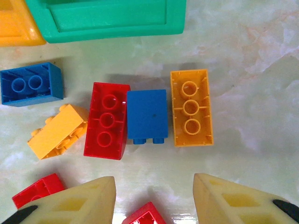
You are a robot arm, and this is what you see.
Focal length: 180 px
[request] Is the blue brick @ (147, 116)'s width under 21 mm?
[reply] No.
[request] From the small yellow brick @ (58, 131), how far is the long yellow brick @ (191, 107) (millimeters)? Leave out the unit.
[reply] 112
